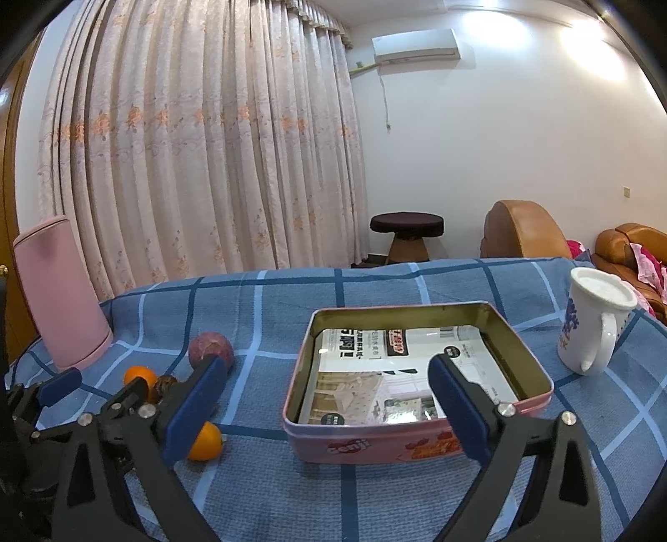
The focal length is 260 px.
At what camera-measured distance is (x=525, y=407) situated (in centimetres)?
11.9

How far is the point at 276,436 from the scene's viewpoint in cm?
18.0

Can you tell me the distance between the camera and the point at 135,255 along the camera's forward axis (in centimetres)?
84.1

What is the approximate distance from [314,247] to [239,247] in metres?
0.70

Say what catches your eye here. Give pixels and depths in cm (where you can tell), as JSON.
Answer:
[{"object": "white mug", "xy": [592, 325]}, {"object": "pink tin", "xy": [417, 375], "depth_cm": 22.5}]

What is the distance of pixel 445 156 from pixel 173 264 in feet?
7.60

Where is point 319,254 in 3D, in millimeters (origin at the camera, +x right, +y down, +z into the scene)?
(-46, -238, 1998)

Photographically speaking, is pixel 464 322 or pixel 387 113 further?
pixel 387 113

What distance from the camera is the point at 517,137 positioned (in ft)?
4.89

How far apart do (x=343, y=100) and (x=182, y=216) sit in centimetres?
180.8

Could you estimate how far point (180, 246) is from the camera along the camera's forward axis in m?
1.03

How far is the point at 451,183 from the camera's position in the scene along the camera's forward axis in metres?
2.05

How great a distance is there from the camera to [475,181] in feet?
6.31

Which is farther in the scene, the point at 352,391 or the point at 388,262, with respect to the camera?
the point at 388,262

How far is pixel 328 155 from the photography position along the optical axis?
74.89 inches

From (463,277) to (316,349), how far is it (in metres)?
0.21

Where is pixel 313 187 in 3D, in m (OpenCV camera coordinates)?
(-0.090, -0.729, 1.815)

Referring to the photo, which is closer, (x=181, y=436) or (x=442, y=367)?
(x=181, y=436)
